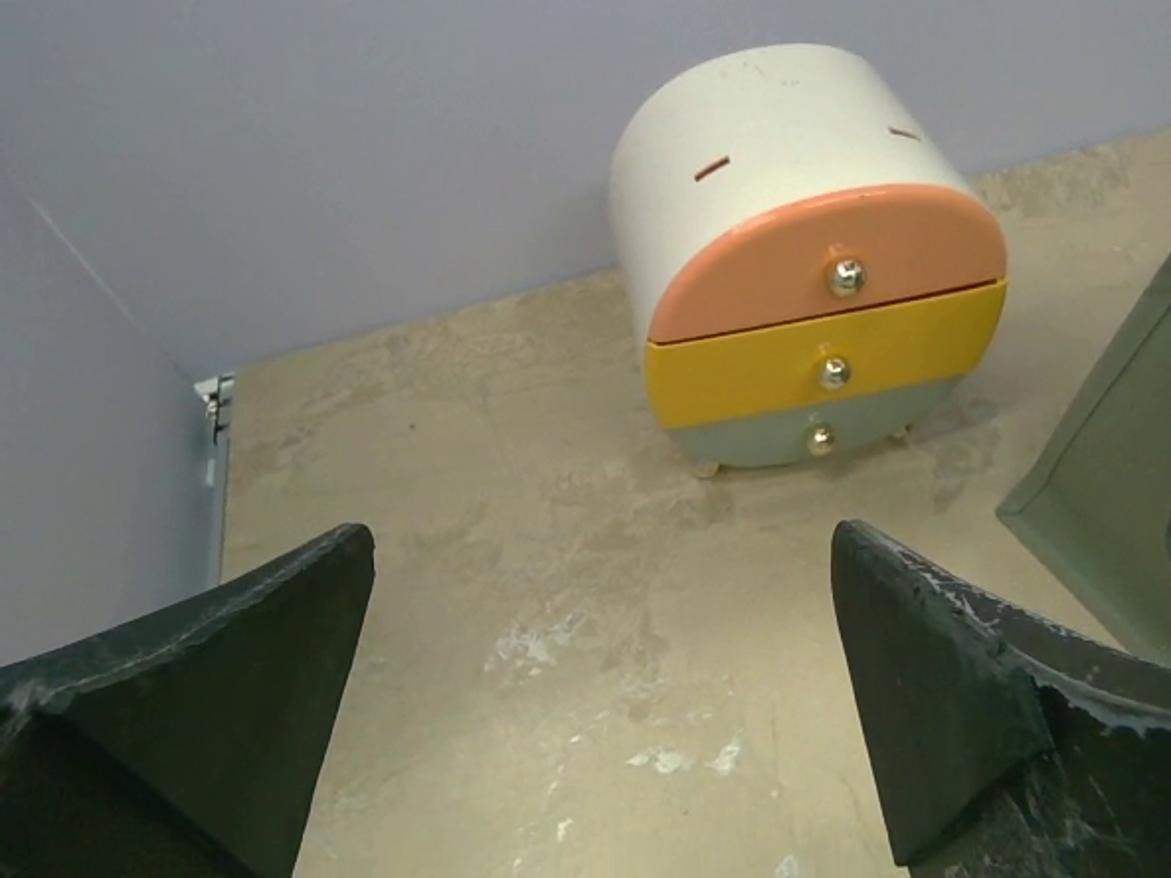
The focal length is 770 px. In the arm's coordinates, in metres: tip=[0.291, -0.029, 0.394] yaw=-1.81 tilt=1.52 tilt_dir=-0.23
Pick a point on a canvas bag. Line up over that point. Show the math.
Canvas bag: at (1140, 503)
Spot straight below the gripper: (685, 866)
Gap right in the picture ≈ 0.272 m
Gap up in the picture ≈ 0.158 m
Picture right, in the arm's axes = (cos(yaw), sin(yaw)) = (cos(-1.81), sin(-1.81)) = (-0.237, -0.972)
Picture up, in the arm's axes = (-sin(yaw), cos(yaw)) = (0.972, -0.237)
Move = gap right * picture right + gap up * picture up = 0.272 * (-0.237, -0.972) + 0.158 * (0.972, -0.237) = (0.089, -0.302) m
Goal = tip + move = (0.291, -0.029) + (0.089, -0.302) = (0.380, -0.331) m
Length of the move = sqrt(0.089^2 + (-0.302)^2) = 0.315 m
Already lined up (within 0.02 m)? 0.315 >= 0.02, so no
